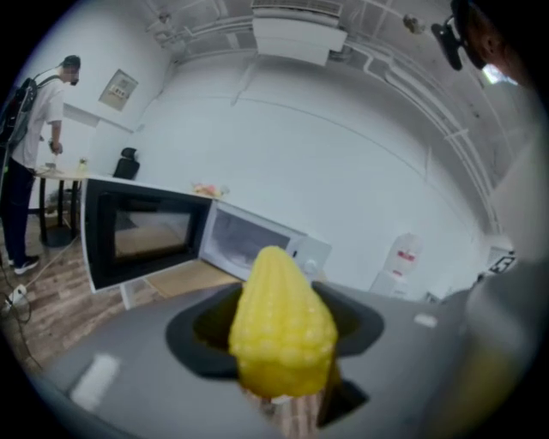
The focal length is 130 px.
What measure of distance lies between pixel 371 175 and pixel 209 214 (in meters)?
1.497

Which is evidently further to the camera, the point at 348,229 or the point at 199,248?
the point at 348,229

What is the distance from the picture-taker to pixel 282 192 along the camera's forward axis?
1.193 meters

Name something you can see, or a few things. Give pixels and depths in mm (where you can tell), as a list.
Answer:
- microwave [257, 244]: 699 mm
- corn [281, 325]

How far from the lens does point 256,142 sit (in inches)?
46.75

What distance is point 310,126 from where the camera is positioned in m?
1.150

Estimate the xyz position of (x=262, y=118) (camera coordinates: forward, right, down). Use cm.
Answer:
(117.4, -13.7, -108.6)

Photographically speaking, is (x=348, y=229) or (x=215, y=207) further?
(x=348, y=229)

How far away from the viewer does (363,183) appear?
1145 mm

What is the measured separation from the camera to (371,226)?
1162 millimetres

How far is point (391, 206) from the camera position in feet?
3.723

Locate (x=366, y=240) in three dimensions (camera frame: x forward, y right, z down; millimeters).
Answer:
(1171, 942, 214)

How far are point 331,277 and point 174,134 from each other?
2.545m

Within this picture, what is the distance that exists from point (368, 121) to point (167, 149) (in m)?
2.497

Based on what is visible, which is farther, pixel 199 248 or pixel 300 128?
pixel 300 128

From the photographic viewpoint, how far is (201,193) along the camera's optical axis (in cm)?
54.3

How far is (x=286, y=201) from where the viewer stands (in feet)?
3.916

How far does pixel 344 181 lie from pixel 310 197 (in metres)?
0.384
